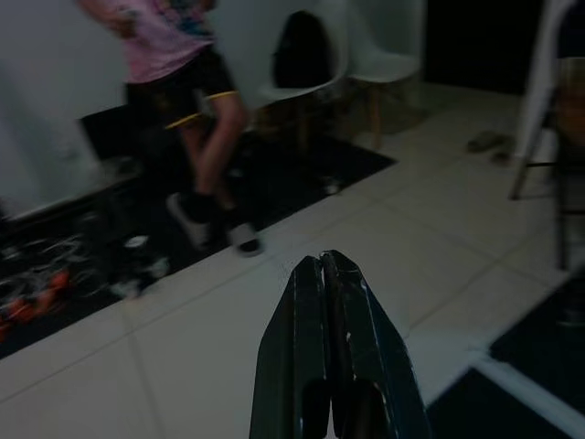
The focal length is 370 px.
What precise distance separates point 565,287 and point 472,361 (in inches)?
14.70

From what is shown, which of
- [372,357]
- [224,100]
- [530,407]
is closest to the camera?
[372,357]

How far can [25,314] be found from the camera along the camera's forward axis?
1293 mm

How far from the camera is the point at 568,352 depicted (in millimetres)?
903

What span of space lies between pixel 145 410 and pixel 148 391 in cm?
5.1

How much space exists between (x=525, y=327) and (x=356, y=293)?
1100 millimetres

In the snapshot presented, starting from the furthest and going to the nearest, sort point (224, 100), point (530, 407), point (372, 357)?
point (224, 100), point (530, 407), point (372, 357)

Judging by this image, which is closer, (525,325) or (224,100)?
(525,325)

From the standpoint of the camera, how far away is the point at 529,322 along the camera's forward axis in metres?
0.98

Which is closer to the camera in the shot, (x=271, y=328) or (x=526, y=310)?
(x=271, y=328)

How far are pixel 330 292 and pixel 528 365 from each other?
104.0cm

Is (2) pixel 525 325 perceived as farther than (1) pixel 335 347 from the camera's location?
Yes

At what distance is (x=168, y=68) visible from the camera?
1239 millimetres

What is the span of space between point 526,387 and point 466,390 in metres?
0.13

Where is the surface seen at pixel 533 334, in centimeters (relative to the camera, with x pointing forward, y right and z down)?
(95.4, 61.0, 29.8)

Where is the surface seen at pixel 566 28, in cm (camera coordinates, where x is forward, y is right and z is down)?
(108.4, 78.4, -54.5)

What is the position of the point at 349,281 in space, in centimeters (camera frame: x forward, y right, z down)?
(8.4, 1.2, 1.4)

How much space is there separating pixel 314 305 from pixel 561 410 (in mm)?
1022

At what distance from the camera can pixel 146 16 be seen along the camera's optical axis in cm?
115.6

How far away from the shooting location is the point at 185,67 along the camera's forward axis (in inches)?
49.37

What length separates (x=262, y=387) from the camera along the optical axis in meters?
0.07

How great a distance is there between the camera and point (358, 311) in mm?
76

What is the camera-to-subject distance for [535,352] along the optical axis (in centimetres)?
91.6
